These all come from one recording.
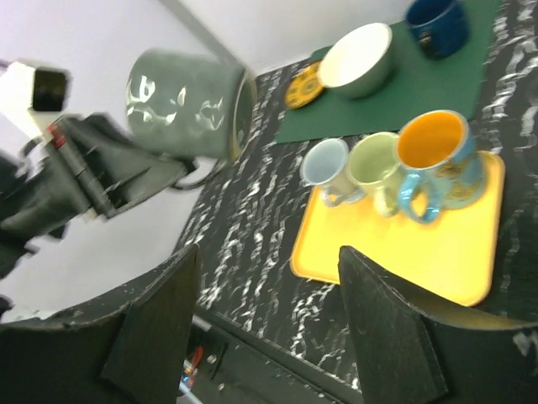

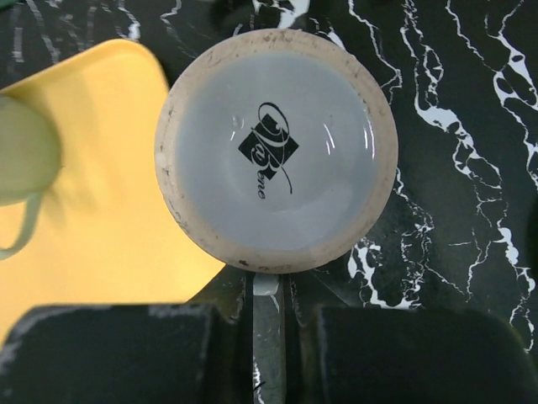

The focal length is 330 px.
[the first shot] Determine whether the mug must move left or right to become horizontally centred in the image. Left.
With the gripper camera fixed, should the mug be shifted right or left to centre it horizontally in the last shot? Right.
